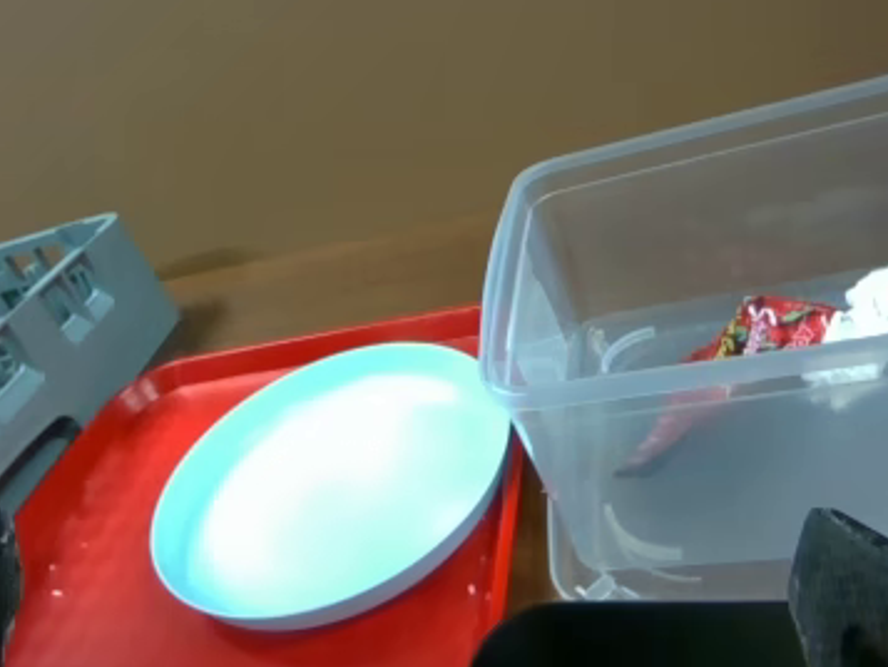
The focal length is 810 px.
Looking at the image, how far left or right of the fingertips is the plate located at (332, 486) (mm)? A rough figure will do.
From here, 38 mm left.
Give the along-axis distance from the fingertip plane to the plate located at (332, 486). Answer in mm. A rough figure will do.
Roughly 243 mm ahead of the tips.
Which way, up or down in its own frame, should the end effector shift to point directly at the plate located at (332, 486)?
The gripper should go down.
